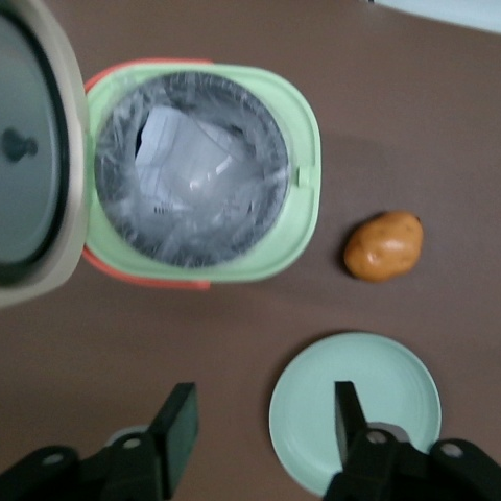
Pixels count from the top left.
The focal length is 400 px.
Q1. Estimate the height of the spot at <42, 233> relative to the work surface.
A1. 20.2cm.

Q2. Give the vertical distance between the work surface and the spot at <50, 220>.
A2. 19.6cm.

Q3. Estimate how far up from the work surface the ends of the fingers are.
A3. 31.9cm.

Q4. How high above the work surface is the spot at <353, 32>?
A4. 0.0cm.

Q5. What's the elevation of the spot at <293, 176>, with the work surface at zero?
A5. 18.0cm.

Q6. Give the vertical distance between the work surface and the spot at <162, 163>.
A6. 18.5cm.

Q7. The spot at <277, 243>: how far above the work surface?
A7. 16.4cm.

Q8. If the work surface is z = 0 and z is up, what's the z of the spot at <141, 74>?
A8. 18.2cm.

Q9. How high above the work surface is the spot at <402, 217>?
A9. 4.1cm.

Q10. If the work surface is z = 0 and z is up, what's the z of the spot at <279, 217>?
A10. 17.1cm.

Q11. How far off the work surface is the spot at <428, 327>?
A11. 0.0cm.

